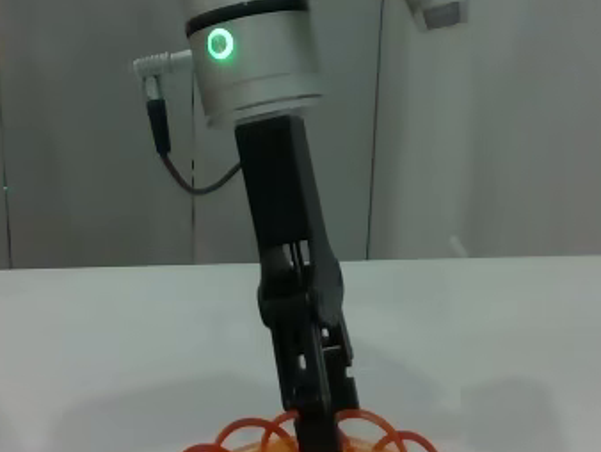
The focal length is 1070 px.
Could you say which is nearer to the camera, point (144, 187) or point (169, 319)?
point (169, 319)

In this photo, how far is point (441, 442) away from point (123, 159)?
149.8 centimetres

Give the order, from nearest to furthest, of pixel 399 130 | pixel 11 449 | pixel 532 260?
pixel 11 449
pixel 532 260
pixel 399 130

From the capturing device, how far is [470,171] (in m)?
1.481

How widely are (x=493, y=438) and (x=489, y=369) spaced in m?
0.082

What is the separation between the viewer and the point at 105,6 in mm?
1906

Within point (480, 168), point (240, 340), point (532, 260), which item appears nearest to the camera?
point (240, 340)

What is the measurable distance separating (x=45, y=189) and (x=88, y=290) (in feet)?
4.356

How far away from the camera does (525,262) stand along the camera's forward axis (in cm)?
83.7

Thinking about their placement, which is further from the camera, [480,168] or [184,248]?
[184,248]

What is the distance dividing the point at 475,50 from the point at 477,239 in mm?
256

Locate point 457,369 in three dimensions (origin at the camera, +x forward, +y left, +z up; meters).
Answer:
(0.663, -0.097, -0.088)

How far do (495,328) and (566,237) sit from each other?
0.469 metres

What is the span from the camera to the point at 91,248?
2.060 meters

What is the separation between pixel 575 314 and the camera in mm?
754

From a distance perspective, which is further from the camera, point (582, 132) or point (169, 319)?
point (582, 132)

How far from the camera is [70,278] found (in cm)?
74.9

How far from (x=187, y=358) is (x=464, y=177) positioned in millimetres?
919

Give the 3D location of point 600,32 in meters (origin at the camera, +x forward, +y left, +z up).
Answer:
(1.081, -0.300, 0.193)

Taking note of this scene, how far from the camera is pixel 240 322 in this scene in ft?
2.298

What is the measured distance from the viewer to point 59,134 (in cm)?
197.6

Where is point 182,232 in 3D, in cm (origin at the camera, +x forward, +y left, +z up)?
(206.7, 22.7, -1.2)

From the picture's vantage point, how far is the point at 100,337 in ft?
2.190
